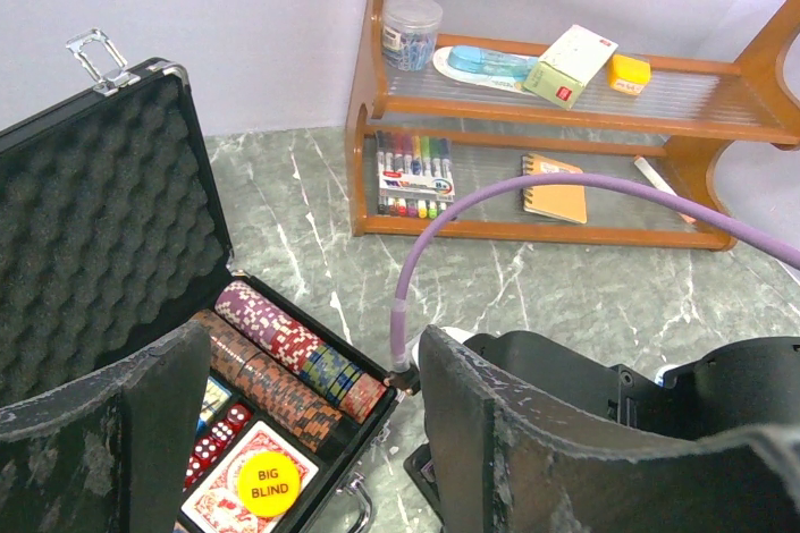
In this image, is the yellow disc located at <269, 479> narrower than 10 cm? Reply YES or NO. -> YES
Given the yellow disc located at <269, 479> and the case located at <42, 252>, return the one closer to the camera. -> Going with the case.
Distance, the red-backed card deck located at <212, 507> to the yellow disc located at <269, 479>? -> I get 4.7 cm.
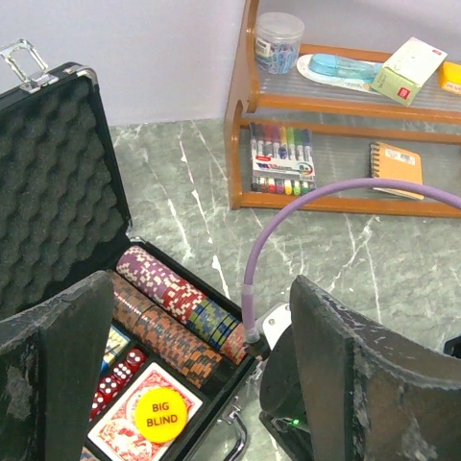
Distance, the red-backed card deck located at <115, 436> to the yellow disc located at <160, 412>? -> I get 4.5 cm.
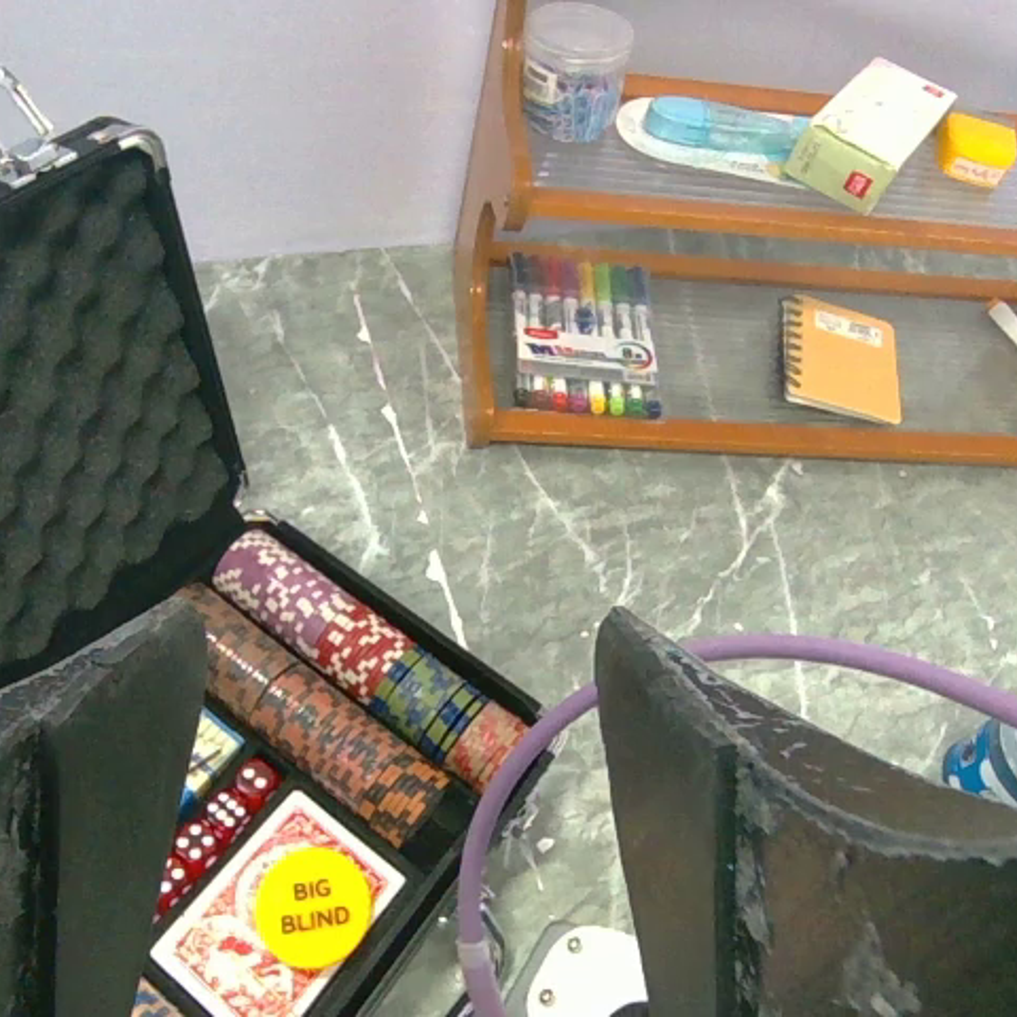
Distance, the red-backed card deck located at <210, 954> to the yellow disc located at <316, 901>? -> I get 4.7 cm.
